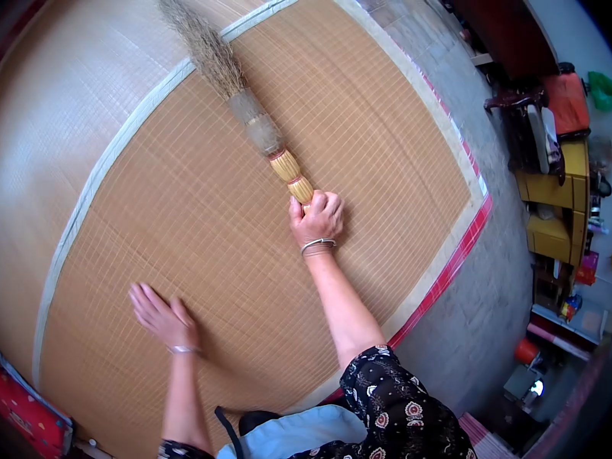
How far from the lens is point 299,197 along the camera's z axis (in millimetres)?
405

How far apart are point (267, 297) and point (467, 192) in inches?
23.62

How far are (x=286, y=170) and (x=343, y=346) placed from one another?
11.62 inches

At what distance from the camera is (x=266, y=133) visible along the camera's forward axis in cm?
32.9

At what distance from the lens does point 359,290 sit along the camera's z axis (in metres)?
0.51

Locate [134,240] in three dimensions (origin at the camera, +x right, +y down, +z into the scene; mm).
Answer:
(-299, 20, 335)

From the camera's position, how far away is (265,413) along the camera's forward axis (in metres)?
0.52

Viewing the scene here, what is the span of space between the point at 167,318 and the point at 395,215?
0.51 metres

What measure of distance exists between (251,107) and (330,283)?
0.31 m

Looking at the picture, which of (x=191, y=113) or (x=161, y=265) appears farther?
(x=161, y=265)

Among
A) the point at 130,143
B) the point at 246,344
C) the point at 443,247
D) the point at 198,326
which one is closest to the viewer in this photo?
the point at 130,143

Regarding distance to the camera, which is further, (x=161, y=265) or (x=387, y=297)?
(x=387, y=297)

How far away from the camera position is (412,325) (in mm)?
612

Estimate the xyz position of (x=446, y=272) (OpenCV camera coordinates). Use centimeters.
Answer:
(41.8, 12.7, 60.3)

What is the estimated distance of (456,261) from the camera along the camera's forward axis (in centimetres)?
60.9

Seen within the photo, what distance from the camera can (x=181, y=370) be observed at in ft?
1.05

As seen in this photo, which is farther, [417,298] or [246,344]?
[417,298]

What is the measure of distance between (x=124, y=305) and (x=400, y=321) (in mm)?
641

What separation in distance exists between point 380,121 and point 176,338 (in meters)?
0.59

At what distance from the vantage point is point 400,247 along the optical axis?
1.708 feet

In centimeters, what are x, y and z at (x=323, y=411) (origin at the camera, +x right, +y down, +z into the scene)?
(5.1, 46.8, 47.7)

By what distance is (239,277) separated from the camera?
1.355 ft

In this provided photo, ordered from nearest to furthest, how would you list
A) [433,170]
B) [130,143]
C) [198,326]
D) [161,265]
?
1. [130,143]
2. [161,265]
3. [198,326]
4. [433,170]
